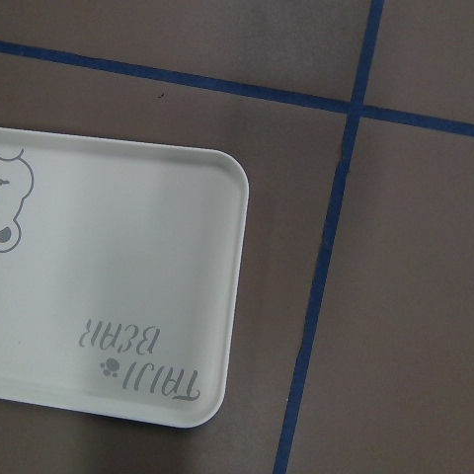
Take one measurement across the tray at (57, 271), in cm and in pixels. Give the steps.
Physical size ≈ 22.4 cm
Edge pixels: (40, 404), (72, 136)
Apparent size = √((72 - 40)² + (404 - 136)²) = 270 px
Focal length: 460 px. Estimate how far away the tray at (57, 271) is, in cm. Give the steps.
Distance = focal length × physical size / apparent size = 460 × 22.4 / 270 = 38.2 cm
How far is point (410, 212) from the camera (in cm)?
36.6
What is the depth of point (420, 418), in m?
0.36
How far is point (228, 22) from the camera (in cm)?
38.5
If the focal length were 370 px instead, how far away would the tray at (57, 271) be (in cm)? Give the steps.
Distance = focal length × physical size / apparent size = 370 × 22.4 / 270 = 30.7 cm
